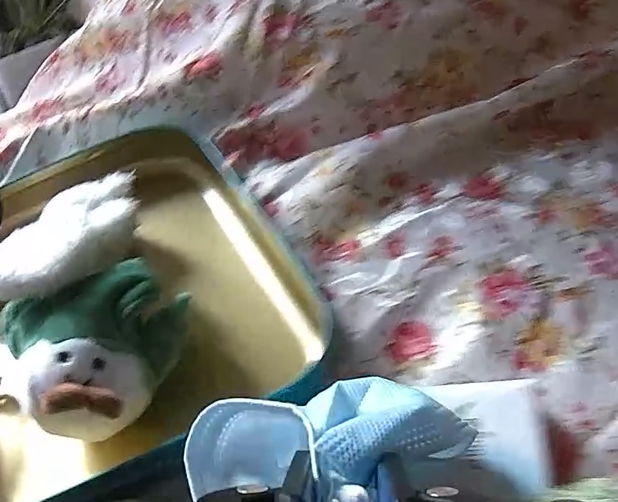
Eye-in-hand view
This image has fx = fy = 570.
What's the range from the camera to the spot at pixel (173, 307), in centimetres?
24.0
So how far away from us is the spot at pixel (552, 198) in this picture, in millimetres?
308
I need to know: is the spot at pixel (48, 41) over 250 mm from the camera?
Yes.
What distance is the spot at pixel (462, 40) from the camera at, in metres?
0.349
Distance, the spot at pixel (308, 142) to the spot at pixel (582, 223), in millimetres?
169
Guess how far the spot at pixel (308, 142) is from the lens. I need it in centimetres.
35.3
